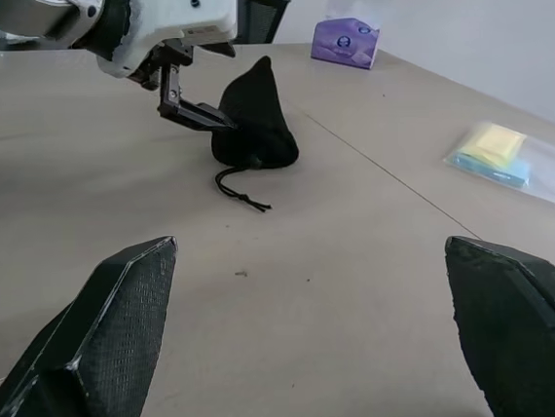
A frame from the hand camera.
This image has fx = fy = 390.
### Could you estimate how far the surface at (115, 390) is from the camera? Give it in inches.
Roughly 2.5 in.

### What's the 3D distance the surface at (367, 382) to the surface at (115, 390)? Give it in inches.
Roughly 7.1 in.

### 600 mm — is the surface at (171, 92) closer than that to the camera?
Yes.

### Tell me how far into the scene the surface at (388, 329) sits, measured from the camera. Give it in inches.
Roughly 9.6 in.

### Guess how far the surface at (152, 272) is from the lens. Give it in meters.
Roughly 0.084 m.

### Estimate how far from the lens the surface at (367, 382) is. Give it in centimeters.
Roughly 21.3 cm.

